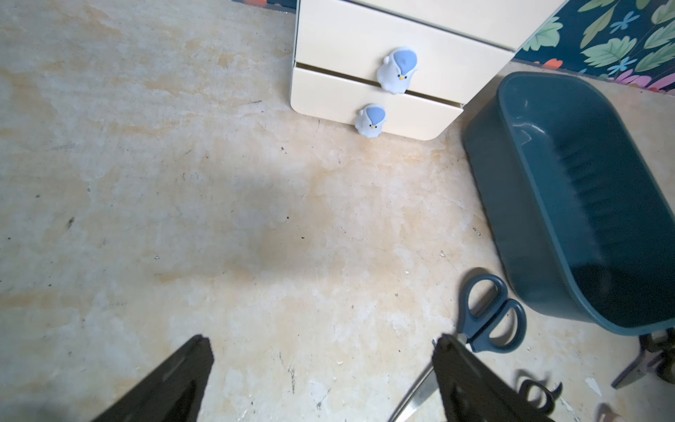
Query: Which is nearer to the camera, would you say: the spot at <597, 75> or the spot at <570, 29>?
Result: The spot at <570, 29>.
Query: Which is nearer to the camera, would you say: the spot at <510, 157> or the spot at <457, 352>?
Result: The spot at <457, 352>.
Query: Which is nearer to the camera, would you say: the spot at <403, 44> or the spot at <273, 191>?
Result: The spot at <403, 44>.
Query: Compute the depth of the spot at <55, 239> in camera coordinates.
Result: 181 millimetres.
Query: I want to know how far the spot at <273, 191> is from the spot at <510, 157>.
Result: 229 millimetres.
